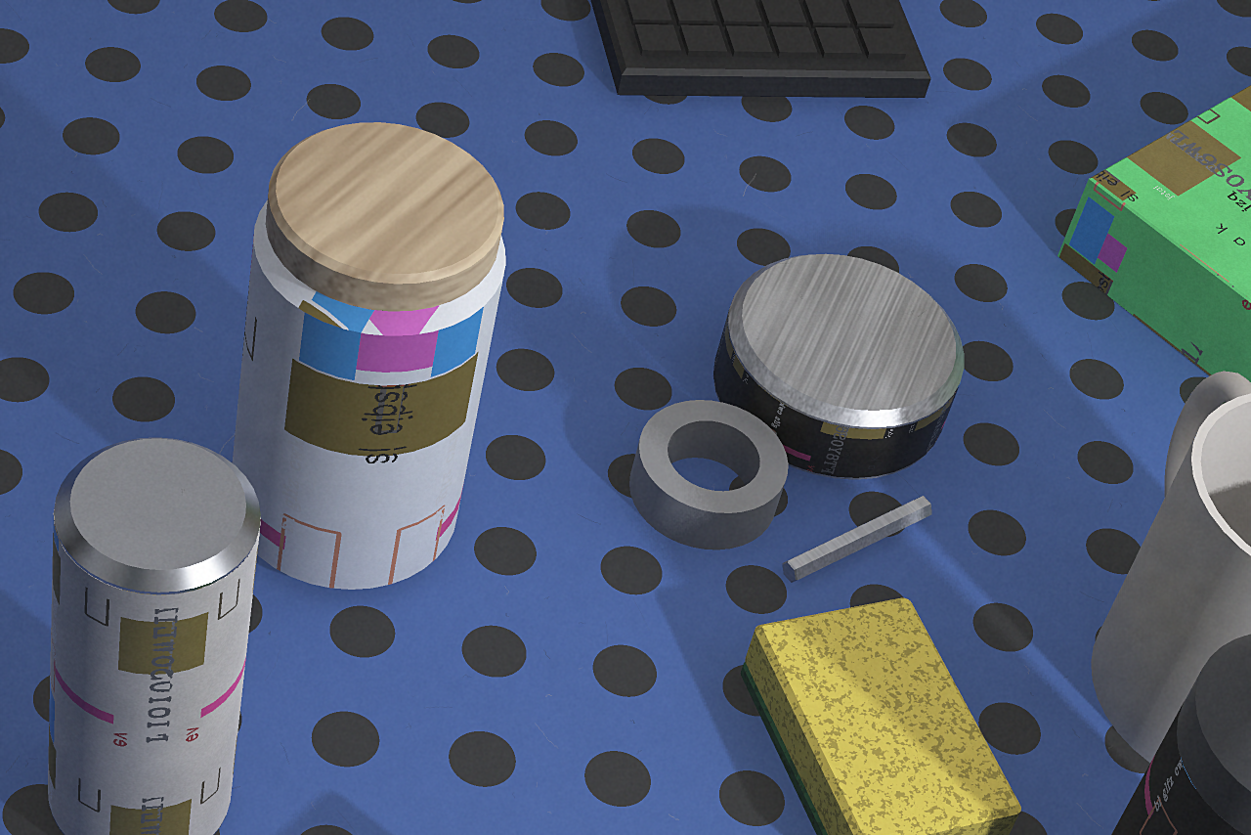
[request] Work out which of the mug near <1184, 570> and the surface at <164, 650> is closer to the camera.
(a) the surface at <164, 650>
(b) the mug near <1184, 570>
[reply] a
[request] Work out which of the jar near <366, 350> and the surface at <471, 150> is closer to the camera.
(a) the jar near <366, 350>
(b) the surface at <471, 150>
[reply] a
[request] Work out which of the can near <149, 637> and the surface at <1249, 38> is closer to the camera.
(a) the can near <149, 637>
(b) the surface at <1249, 38>
[reply] a
[request] Work out which of the surface at <808, 298> and the surface at <377, 217> is closer to the camera.
(a) the surface at <808, 298>
(b) the surface at <377, 217>
[reply] b
[request] So how far away from us is the surface at <374, 329> in this picture?
(a) 74.2 cm
(b) 48.4 cm
(c) 31.6 cm
(d) 113.6 cm
[reply] a
[request] What's the straight distance from the can near <149, 637> over to the jar near <366, 350>?
(a) 6.1 cm
(b) 12.0 cm
(c) 23.6 cm
(d) 3.1 cm
[reply] b
[request] Depth reading at the surface at <1108, 694>?
(a) 84.8 cm
(b) 41.7 cm
[reply] a
[request] What's the as-the-crow-flies distance from the surface at <1249, 38> to the mug near <1184, 570>?
(a) 214.5 cm
(b) 123.3 cm
(c) 40.8 cm
(d) 70.9 cm
[reply] c
